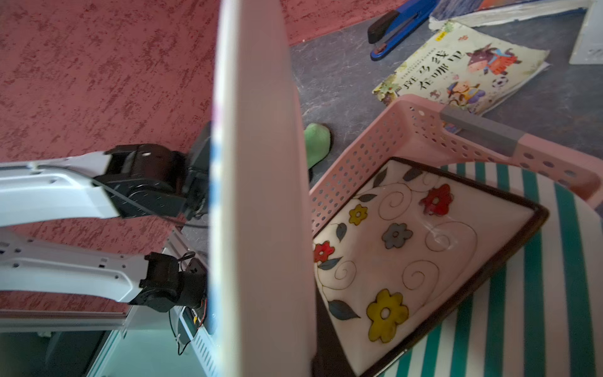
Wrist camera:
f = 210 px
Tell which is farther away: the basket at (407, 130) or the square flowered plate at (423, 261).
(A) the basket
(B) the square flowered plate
(A)
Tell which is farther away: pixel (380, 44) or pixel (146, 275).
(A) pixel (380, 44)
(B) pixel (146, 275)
(A)
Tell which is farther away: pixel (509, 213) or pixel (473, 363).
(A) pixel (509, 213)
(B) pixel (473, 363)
(A)
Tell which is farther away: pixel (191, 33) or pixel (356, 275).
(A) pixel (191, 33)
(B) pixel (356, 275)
(A)
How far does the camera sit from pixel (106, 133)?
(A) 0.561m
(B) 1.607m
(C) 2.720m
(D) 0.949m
(A)
